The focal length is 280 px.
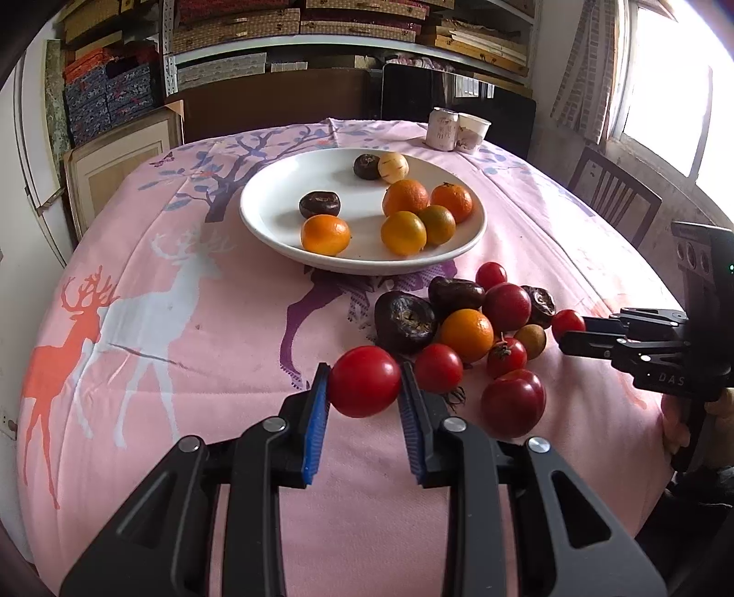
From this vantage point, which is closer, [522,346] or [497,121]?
[522,346]

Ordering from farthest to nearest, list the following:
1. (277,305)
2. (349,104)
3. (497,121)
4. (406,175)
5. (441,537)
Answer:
(497,121)
(349,104)
(406,175)
(277,305)
(441,537)

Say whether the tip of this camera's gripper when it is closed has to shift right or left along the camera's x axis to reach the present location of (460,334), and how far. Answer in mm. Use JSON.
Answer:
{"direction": "right", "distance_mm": 61}

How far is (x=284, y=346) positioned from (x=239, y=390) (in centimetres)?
4.3

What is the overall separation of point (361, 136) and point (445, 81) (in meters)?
0.889

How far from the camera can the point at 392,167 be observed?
0.320 metres

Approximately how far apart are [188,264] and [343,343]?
0.547ft

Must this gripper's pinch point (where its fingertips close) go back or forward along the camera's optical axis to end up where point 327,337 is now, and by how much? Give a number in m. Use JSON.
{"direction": "forward", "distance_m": 0.061}

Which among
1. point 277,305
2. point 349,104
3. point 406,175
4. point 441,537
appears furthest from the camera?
point 349,104

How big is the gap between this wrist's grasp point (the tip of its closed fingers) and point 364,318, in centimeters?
7.8

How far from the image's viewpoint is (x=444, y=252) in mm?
241

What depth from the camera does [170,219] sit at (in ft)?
0.909

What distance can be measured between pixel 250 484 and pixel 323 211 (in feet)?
0.818

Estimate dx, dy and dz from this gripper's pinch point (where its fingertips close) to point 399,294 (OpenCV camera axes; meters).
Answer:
(0.025, -0.040, 0.063)

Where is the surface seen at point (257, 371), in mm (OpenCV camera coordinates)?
(-67, 44, 168)

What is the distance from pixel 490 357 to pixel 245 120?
4.096ft

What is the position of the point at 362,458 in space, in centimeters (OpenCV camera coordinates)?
(0.0, 8.5, 13.7)

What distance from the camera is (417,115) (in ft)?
3.491

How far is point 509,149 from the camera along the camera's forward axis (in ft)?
4.182

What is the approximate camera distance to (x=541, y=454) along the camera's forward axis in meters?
0.057

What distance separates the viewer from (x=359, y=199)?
0.314 meters

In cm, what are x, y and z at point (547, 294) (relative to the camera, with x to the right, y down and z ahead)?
(16.2, -0.7, 21.1)

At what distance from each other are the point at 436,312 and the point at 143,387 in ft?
0.703

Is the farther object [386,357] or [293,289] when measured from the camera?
[293,289]

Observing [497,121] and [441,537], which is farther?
[497,121]

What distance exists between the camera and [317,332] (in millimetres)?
193

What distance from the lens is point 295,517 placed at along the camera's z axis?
0.110m
